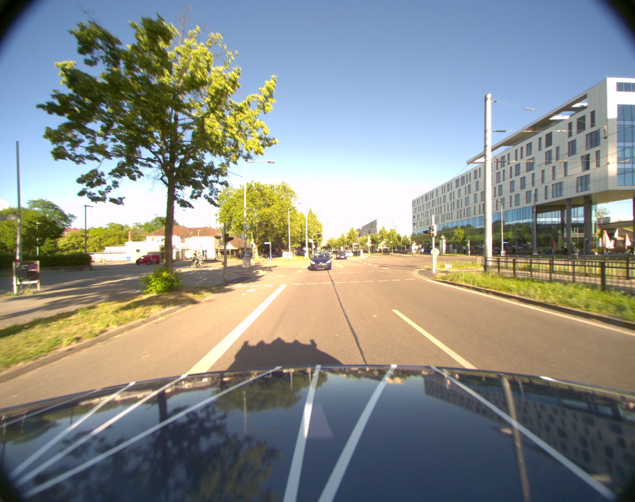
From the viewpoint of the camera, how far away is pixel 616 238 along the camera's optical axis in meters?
54.0

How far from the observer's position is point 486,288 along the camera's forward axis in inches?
299

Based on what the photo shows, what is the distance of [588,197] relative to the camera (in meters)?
40.1

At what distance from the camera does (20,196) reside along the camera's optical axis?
659 inches

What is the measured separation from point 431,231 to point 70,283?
2117 cm

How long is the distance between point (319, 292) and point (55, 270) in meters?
24.4

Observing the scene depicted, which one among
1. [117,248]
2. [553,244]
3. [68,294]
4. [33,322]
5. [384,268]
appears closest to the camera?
[33,322]

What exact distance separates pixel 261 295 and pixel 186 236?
63.2m

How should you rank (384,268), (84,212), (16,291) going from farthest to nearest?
1. (84,212)
2. (384,268)
3. (16,291)

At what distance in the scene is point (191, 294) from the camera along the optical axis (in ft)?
28.3

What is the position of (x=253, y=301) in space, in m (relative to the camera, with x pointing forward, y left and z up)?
(8.04, 2.35, -1.72)

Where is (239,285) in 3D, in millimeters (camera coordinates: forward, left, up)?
(12364, 4383, -1748)

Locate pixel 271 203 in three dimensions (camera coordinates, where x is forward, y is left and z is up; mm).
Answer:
(39873, 8383, 8864)

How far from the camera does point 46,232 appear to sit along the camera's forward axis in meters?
28.8

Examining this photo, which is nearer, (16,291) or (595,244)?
(16,291)

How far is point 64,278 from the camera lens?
15.0 meters

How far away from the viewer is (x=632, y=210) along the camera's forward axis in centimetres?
4201

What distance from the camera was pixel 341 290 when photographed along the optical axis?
934 centimetres

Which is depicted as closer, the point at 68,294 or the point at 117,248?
the point at 68,294

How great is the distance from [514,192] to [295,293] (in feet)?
217

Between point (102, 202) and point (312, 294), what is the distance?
785cm

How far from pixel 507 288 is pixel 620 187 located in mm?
52507

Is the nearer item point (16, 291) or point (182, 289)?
point (182, 289)
